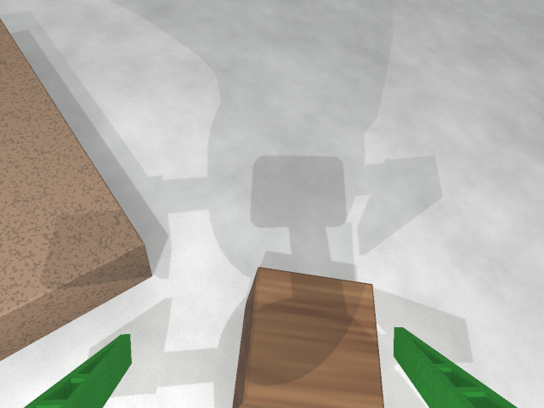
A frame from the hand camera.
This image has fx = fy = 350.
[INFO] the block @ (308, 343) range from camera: 140 millimeters
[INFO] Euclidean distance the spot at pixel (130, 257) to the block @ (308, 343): 92 millimeters
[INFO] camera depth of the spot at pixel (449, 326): 213 millimeters
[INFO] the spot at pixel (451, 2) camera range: 500 millimeters
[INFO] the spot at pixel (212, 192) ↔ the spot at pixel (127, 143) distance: 72 millimeters
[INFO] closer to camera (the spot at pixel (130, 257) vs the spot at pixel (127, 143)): The spot at pixel (130, 257)
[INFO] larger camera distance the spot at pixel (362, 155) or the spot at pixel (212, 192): The spot at pixel (362, 155)
